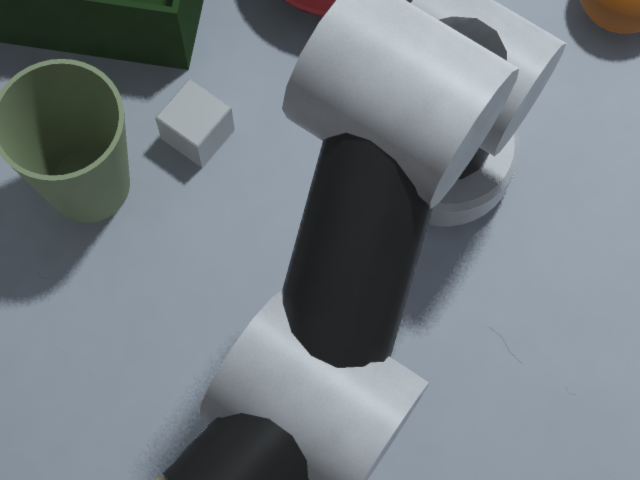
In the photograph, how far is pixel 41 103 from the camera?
2.258 feet

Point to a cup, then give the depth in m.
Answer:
[67, 137], 0.731 m

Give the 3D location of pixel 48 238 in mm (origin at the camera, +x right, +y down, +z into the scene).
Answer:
(-175, -1, 733)

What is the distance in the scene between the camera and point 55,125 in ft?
2.341

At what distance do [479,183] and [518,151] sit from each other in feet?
0.116

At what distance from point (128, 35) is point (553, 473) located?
386 mm

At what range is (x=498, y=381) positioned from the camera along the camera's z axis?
70.6cm

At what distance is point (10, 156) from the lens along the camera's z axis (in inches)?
25.77

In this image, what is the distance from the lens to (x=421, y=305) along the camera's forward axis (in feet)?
2.367

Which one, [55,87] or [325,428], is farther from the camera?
[55,87]

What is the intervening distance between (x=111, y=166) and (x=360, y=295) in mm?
236

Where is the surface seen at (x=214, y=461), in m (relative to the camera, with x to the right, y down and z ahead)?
(-0.044, 0.093, 0.478)

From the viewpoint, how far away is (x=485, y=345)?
2.341ft

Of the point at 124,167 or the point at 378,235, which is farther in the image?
the point at 124,167

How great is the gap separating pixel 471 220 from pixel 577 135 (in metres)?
0.098

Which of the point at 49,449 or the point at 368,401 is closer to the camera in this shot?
the point at 368,401

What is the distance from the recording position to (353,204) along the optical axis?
1.571ft

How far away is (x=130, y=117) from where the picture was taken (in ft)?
2.498
